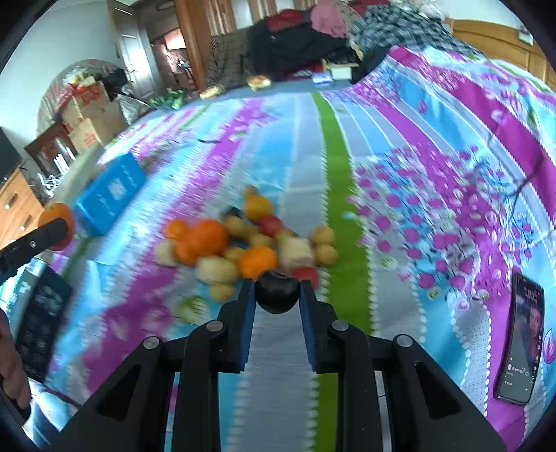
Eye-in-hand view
How far is the point at <138, 368> located from the point at <208, 184>? (Unit: centimeters) Roughly is fine. Tell me briefly.
Around 33 centimetres.
The point at <383, 356> or the point at <290, 354>, farther from camera? Answer in a sentence.
That would be the point at <290, 354>.
Which has more distance from the camera: the point at <208, 184> or the point at <138, 368>? Answer in a sentence.
That would be the point at <208, 184>.
